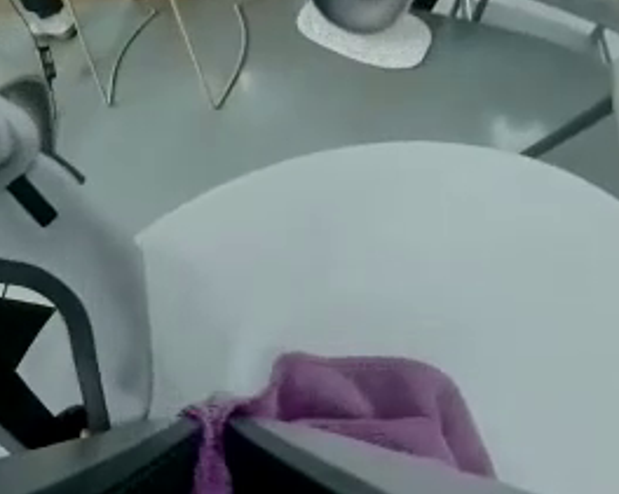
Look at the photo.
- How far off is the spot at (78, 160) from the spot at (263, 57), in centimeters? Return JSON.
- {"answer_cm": 70.6}
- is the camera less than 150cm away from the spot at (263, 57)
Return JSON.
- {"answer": true}
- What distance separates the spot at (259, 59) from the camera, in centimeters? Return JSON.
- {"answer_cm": 107.7}
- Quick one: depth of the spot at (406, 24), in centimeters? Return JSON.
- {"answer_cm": 113.1}
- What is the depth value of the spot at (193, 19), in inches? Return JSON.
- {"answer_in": 44.4}
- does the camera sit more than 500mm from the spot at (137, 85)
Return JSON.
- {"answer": true}
